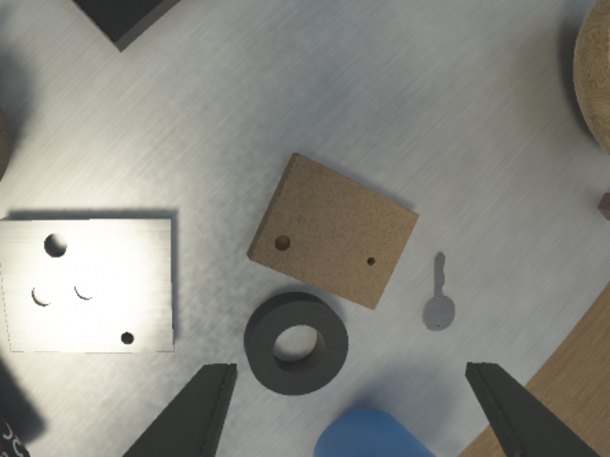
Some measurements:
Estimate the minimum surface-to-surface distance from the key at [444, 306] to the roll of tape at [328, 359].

about 0.06 m

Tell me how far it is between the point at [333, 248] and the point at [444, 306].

about 0.10 m

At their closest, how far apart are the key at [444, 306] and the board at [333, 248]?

about 0.03 m

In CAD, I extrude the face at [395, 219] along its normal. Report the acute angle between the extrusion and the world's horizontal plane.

about 90 degrees

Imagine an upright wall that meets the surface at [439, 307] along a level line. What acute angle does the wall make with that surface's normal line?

about 0 degrees

